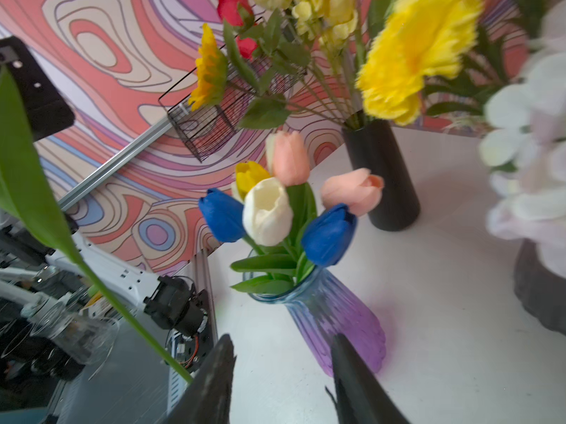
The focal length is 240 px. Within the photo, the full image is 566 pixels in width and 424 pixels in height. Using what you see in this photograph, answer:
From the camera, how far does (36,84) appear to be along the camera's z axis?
0.639 ft

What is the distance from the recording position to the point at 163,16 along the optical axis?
23.57 inches

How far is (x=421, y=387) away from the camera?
0.30 meters

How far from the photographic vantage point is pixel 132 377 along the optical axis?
0.58m

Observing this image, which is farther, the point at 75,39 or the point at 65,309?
the point at 65,309

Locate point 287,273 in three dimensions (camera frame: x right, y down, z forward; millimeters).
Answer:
(4, 54, 224)

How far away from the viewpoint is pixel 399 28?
13.5 centimetres

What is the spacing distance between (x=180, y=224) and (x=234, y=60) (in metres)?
0.61

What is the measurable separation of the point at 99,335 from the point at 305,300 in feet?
2.72

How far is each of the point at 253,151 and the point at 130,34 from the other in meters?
0.42

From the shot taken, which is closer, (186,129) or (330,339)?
(330,339)

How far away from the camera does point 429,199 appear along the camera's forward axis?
0.48 metres

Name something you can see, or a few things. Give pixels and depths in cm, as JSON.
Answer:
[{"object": "purple vase", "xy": [335, 308], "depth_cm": 28.4}]

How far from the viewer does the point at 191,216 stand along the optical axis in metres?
0.80

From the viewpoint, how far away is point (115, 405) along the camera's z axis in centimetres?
54.7

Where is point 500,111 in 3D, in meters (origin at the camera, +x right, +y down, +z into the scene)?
(0.115, -0.050, 0.126)

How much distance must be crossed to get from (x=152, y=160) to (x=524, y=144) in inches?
30.55

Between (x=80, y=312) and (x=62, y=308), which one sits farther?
(x=80, y=312)
